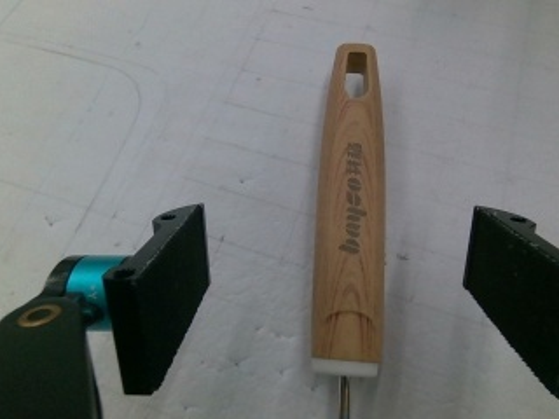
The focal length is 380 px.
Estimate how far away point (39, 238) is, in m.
0.145
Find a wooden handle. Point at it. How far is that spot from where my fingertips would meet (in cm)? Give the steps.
Where the fingertips would meet: at (334, 230), depth ≈ 11.2 cm
Wooden handle: at (350, 199), depth ≈ 12.3 cm
Forward = object depth − fingertip depth = 12.3 − 11.2 = 1.1 cm
Right of the fingertips ≈ 0.6 cm
Down from the fingertips ≈ -0.9 cm
Distance = √(forward² + right² + down²) = √(1.1² + 0.6² + (-0.9)²) = 1.5 cm
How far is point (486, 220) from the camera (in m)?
0.091
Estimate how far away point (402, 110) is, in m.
0.159
